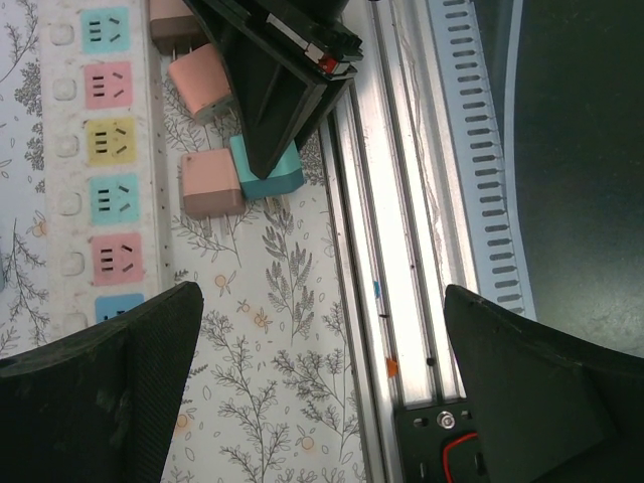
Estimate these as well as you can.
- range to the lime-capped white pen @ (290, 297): not in this picture
- sensor-to-point (462, 221) distance: 306 millimetres
- farther target (point (480, 325), point (538, 242)): point (538, 242)
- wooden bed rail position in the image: not in this picture
- the rail @ (404, 202) range from camera: 308 millimetres
